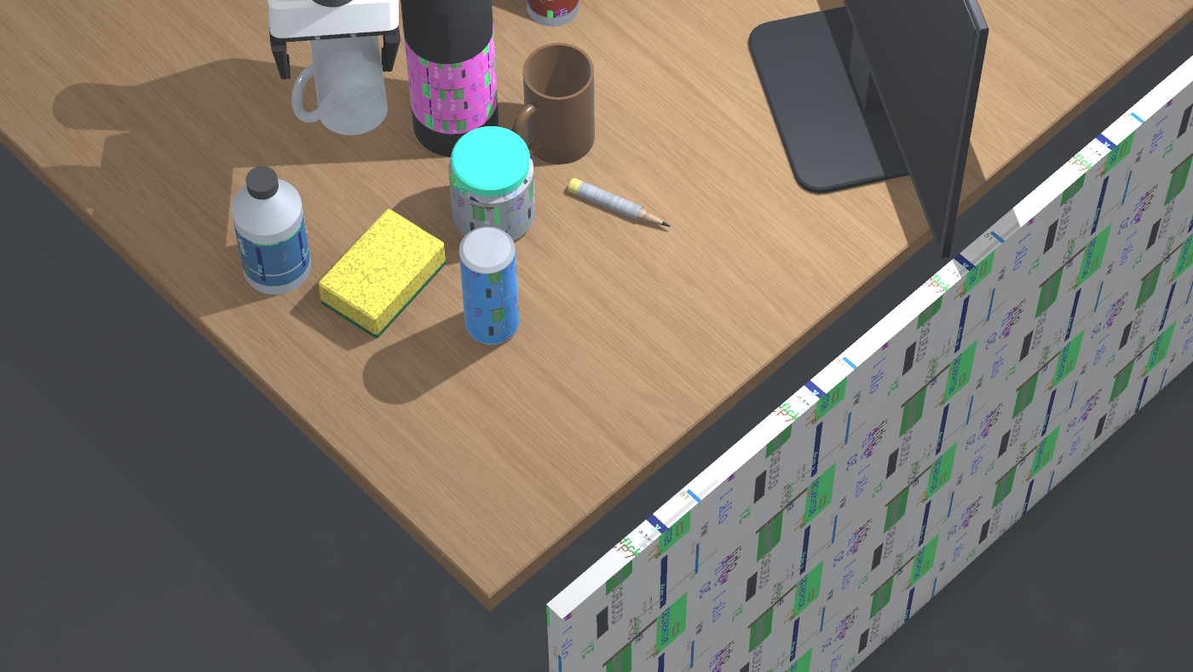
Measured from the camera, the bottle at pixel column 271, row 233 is 279 cm away.
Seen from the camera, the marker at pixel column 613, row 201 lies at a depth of 292 cm.
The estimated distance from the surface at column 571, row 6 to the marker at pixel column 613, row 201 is 25 cm.
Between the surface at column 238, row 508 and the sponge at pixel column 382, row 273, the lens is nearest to the sponge at pixel column 382, row 273.
